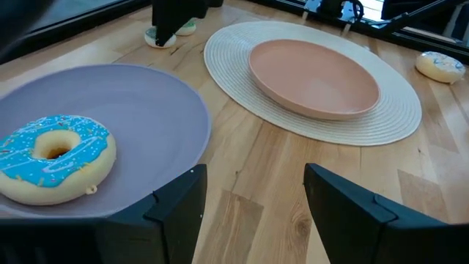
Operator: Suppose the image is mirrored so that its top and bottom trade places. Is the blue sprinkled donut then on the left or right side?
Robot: Left
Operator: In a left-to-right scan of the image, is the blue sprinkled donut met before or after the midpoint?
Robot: Before
